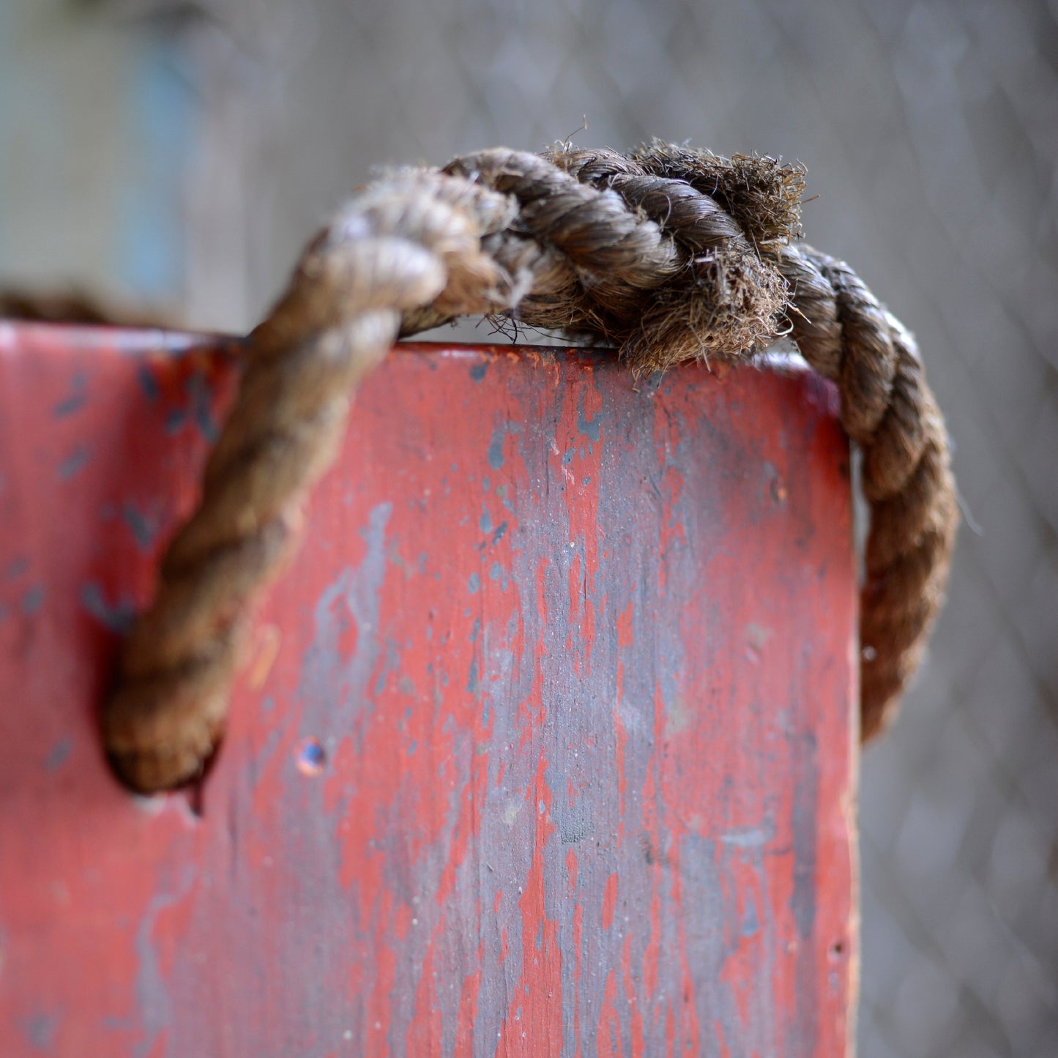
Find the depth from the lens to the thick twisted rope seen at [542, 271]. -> It's roughly 32cm from the lens.
